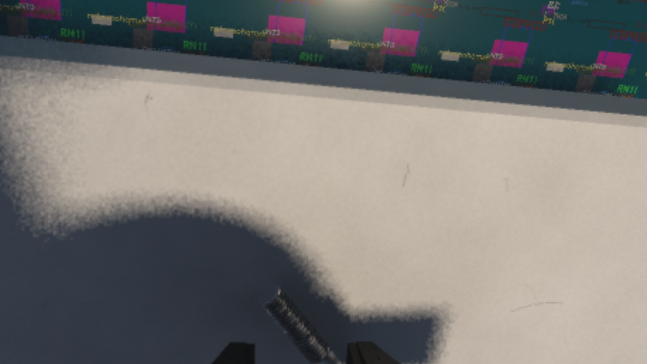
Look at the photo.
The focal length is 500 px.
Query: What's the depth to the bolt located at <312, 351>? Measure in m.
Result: 0.113 m
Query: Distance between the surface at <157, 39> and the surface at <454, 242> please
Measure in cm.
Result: 69.0 cm
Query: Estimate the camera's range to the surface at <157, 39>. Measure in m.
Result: 0.712 m
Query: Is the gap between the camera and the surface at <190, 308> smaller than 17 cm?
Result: Yes
